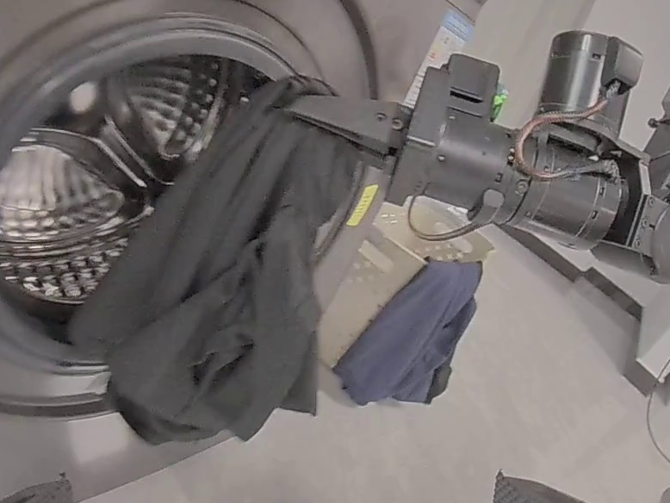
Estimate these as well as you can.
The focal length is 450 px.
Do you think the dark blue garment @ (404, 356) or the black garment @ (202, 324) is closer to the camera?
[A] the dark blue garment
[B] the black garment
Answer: [B] the black garment
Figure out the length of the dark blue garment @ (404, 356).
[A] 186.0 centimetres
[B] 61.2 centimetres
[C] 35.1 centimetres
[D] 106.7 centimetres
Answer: [C] 35.1 centimetres
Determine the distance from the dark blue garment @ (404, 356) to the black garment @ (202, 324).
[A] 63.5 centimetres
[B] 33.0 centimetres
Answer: [A] 63.5 centimetres
